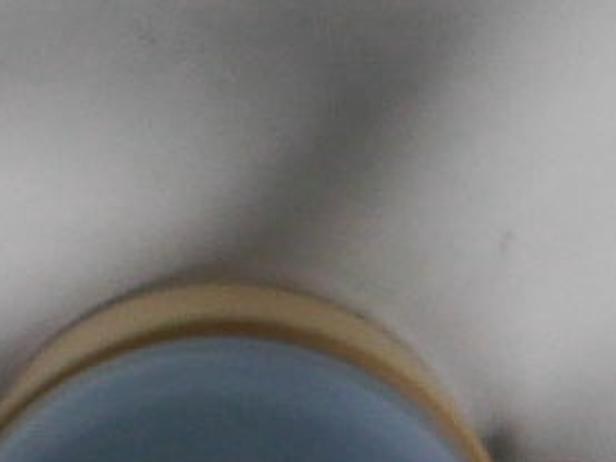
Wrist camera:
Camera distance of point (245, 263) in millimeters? 126 mm
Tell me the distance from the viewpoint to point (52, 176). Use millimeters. 123 mm
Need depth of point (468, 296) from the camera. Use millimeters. 129 mm
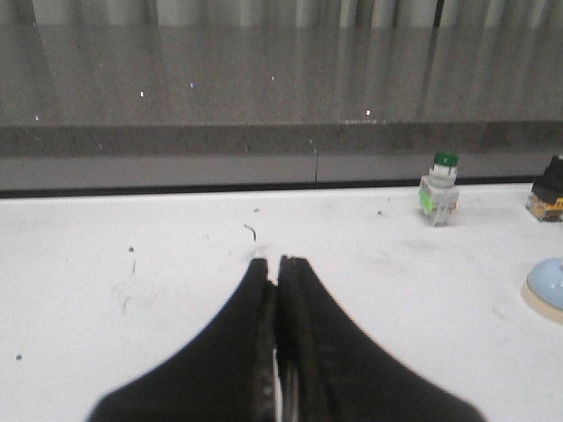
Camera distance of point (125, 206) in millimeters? 524 mm
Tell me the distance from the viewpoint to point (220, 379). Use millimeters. 66 mm
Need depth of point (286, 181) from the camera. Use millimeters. 559 mm
